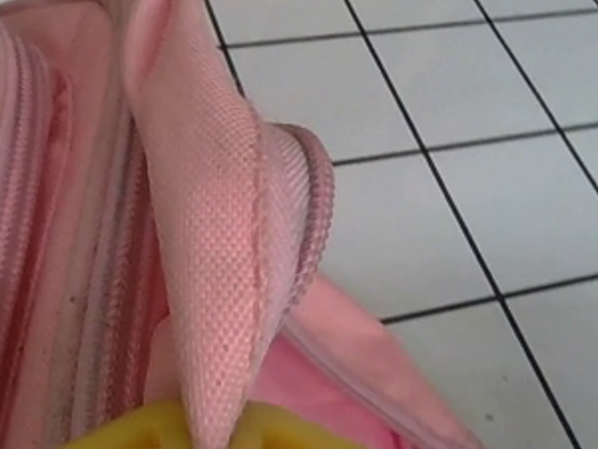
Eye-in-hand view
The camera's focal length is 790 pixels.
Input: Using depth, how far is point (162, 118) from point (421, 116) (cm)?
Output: about 42.2 centimetres
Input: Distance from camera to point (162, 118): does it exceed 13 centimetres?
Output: no
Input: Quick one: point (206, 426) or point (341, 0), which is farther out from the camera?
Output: point (341, 0)
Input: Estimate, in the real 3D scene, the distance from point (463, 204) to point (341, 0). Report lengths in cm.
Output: about 17.4 centimetres
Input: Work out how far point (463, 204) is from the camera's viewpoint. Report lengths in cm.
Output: about 47.8 centimetres
